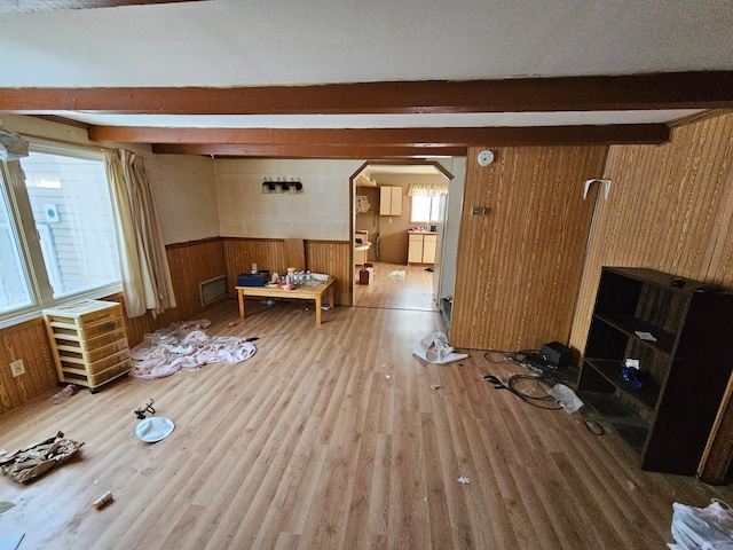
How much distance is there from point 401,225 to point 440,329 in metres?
4.64

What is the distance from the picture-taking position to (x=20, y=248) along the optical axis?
2.27 meters

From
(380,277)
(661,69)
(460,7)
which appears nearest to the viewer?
(460,7)

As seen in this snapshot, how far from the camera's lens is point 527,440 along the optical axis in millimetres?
2035

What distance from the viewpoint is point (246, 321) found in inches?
160

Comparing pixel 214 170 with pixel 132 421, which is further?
pixel 214 170

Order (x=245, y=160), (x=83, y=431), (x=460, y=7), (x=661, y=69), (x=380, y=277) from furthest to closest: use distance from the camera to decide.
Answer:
(x=380, y=277)
(x=245, y=160)
(x=83, y=431)
(x=661, y=69)
(x=460, y=7)

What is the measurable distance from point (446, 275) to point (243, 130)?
3.38 metres

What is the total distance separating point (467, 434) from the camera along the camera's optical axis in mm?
2084

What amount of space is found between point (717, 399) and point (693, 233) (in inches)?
39.8

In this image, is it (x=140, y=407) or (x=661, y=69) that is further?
(x=140, y=407)

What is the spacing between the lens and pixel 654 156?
2201 millimetres

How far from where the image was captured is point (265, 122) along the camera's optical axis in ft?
8.06

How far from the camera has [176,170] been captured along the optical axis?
3840mm

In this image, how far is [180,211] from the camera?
12.8 feet

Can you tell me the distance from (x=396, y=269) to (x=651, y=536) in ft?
20.5

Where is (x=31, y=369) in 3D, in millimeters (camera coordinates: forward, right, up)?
(2312, -2705, -763)

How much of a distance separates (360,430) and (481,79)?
2316 mm

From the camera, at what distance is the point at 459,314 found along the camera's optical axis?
329 cm

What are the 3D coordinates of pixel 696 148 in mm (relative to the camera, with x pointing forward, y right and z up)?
(1895, 2185, 837)

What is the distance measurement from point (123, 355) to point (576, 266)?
455cm

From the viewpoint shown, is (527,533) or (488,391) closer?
(527,533)

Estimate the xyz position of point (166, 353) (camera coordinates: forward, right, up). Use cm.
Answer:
(304, -212, -83)
